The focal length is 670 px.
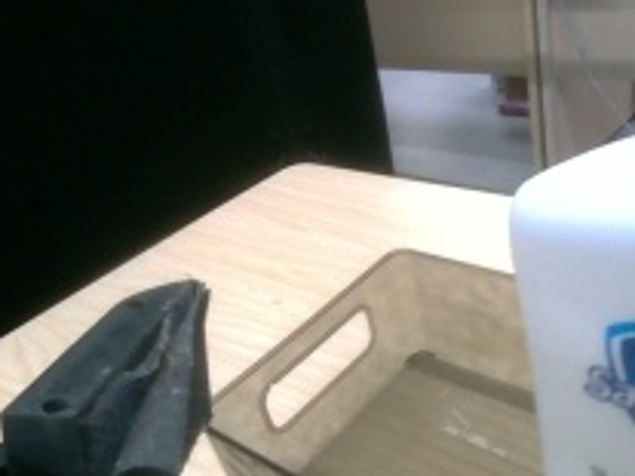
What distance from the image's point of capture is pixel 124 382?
2.93 inches

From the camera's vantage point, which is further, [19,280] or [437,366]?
[19,280]

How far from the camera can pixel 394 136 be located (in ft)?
8.076

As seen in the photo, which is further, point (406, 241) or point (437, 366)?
point (406, 241)

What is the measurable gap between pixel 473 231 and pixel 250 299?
18.6cm

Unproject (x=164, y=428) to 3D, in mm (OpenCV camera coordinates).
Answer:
(-18, 23, 81)

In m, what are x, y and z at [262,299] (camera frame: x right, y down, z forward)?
(-0.041, 0.048, 0.522)

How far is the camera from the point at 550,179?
14.8 cm

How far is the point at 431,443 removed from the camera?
35.1cm

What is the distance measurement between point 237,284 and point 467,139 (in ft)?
6.114

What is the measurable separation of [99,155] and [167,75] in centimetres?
22.7

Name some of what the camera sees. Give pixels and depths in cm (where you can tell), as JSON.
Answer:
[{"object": "bottle", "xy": [627, 271], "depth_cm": 12.6}, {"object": "bin", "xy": [317, 366]}]

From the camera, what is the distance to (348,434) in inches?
14.63

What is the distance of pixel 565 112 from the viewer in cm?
172.9

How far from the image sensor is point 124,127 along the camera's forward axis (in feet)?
4.595

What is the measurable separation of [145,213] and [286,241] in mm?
940

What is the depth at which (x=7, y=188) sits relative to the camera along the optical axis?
4.070ft

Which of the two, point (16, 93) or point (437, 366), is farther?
point (16, 93)
